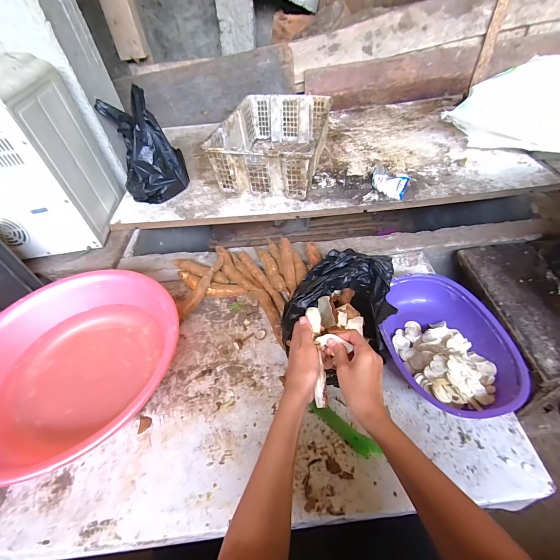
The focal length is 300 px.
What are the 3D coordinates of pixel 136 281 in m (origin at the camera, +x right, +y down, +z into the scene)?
(-0.330, 0.004, 0.686)

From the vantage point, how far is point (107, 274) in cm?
69.0

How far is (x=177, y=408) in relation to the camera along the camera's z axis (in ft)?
1.904

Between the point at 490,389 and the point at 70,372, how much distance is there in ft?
2.709

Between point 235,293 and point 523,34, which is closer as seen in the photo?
point 235,293

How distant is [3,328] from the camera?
2.061 feet

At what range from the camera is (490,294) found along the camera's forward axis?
0.676 m

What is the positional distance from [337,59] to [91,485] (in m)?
1.645

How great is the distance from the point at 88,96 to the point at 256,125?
0.588 m

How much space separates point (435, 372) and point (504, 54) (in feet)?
5.338

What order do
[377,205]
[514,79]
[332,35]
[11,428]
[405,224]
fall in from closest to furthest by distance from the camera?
1. [11,428]
2. [377,205]
3. [514,79]
4. [332,35]
5. [405,224]

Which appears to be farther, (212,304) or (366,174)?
(366,174)

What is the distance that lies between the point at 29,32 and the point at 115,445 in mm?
1020

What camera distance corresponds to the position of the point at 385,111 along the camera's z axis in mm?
1355

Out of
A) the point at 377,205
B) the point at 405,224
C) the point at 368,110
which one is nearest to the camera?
the point at 377,205

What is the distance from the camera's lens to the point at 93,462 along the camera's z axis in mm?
528

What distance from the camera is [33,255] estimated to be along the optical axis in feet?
2.818

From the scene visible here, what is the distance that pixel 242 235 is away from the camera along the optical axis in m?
1.718

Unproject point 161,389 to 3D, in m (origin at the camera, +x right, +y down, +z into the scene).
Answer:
(-0.243, 0.224, 0.612)

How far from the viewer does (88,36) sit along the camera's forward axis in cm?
92.4

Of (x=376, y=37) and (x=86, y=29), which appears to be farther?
(x=376, y=37)

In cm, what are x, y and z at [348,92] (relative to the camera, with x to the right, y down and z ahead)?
(31.7, -87.3, 138.8)

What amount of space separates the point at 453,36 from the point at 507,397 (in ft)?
5.031
